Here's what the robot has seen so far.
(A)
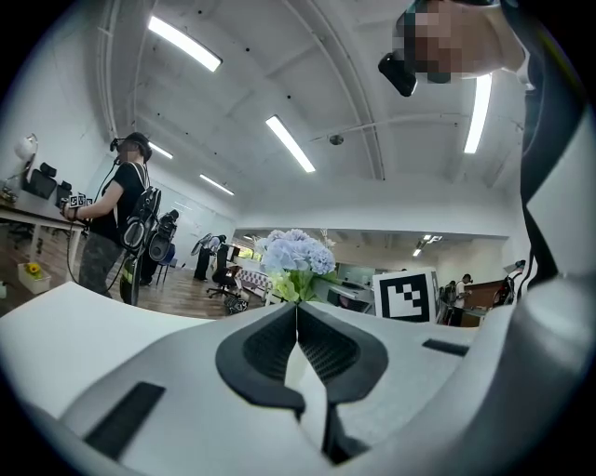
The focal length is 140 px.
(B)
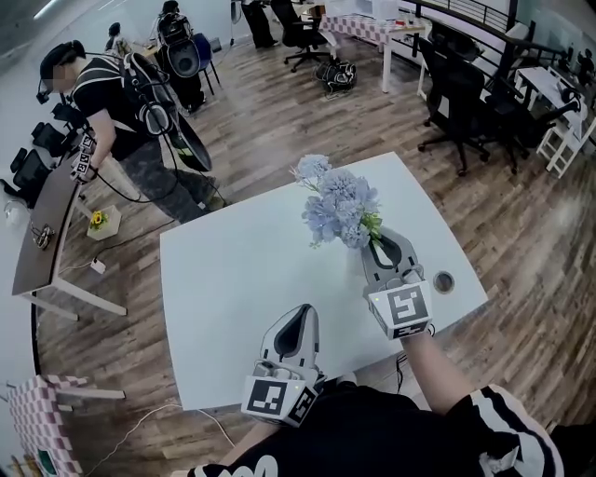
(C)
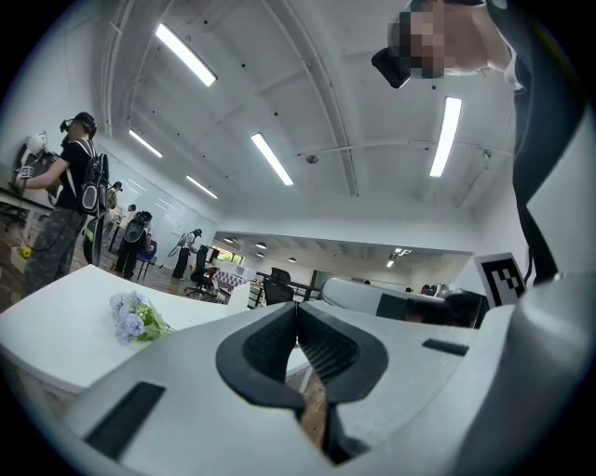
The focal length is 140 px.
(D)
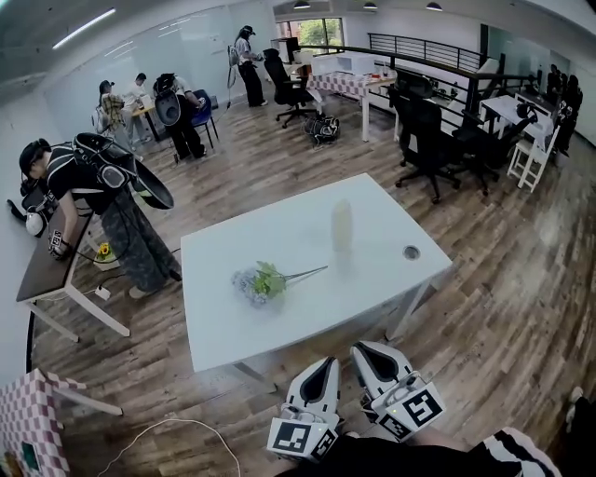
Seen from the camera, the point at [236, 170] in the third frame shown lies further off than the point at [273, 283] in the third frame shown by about 229 centimeters.
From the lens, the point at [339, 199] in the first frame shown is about 341 centimeters away.
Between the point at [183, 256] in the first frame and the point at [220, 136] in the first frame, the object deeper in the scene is the point at [183, 256] in the first frame.
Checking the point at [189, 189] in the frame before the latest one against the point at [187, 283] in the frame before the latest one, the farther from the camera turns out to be the point at [189, 189] in the frame before the latest one.
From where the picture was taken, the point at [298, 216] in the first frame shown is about 402 centimeters away.
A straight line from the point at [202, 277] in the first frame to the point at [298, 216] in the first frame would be 340 centimeters long.
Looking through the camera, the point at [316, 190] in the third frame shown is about 391 centimeters away.
